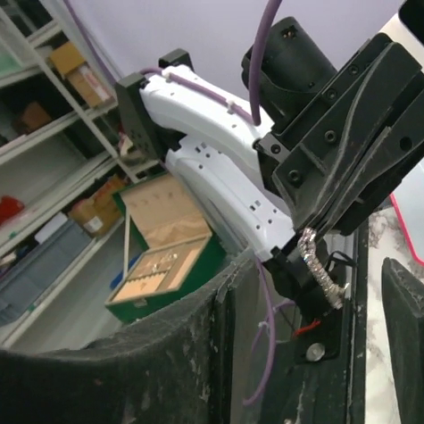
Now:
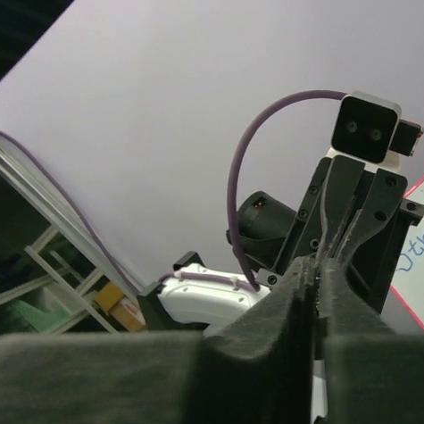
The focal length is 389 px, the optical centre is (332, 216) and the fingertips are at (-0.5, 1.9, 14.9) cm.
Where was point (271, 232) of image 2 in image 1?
[292, 74]
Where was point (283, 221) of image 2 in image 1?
[307, 68]
